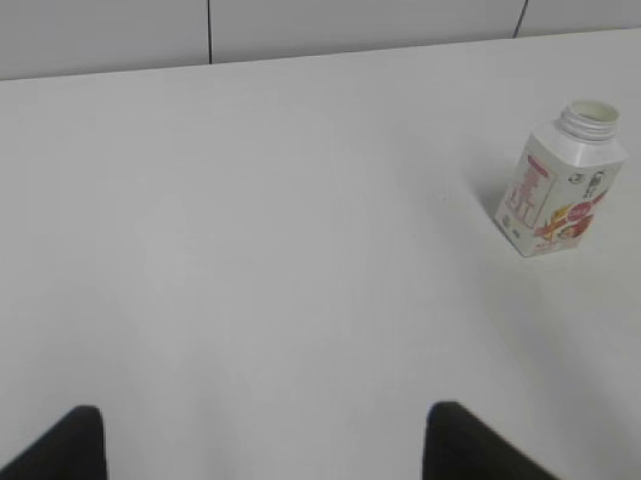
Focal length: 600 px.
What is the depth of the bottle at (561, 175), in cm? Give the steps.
Real span: about 12.0 cm
Endpoints: (520, 252), (602, 102)
Apparent span = sqrt((602 - 520)^2 + (252 - 102)^2) = 171 px
Distance = focal length * real span / apparent span = 600 * 12.0 / 171 = 42.1 cm
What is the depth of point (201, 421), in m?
0.378
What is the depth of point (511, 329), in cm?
42.5
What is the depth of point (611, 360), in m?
0.408
